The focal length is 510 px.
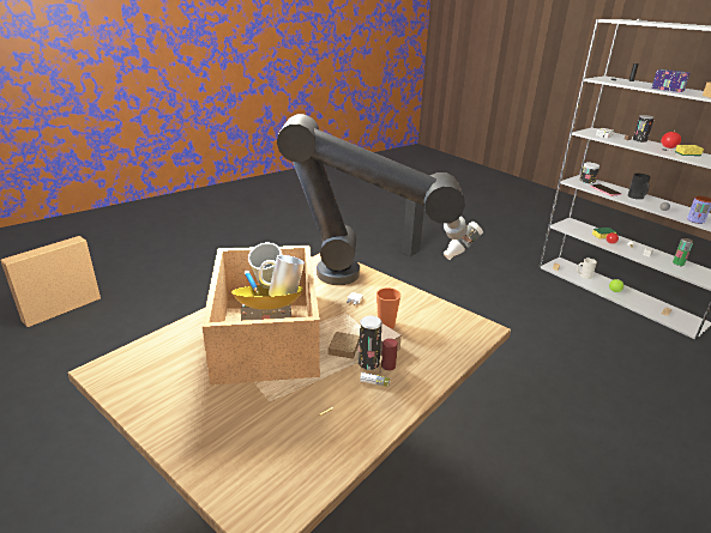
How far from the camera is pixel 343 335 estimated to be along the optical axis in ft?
4.474

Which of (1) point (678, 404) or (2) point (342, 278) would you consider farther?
(1) point (678, 404)

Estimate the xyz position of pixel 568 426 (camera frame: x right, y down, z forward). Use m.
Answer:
(0.812, 0.612, 1.935)

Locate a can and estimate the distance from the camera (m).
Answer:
(369,343), 1.232 m

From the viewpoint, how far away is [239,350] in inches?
46.43

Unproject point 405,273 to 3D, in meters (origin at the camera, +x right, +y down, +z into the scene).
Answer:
(0.290, 0.041, 2.934)

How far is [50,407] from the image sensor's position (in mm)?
1953

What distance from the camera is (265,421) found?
1.123 m

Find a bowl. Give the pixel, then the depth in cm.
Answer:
[264, 302], 126.4 cm

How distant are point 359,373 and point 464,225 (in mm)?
561

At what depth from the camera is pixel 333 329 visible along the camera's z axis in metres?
1.423

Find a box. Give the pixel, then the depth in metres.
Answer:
[344, 345], 1.328 metres

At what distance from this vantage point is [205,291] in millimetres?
2704

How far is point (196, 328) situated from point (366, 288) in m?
0.529

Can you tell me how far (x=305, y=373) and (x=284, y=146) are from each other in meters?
0.629

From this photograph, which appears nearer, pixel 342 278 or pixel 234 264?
pixel 234 264

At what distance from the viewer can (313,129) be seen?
1.444 metres

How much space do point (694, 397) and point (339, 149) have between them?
1818 mm

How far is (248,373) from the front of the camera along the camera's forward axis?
1215 mm

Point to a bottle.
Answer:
[459, 243]
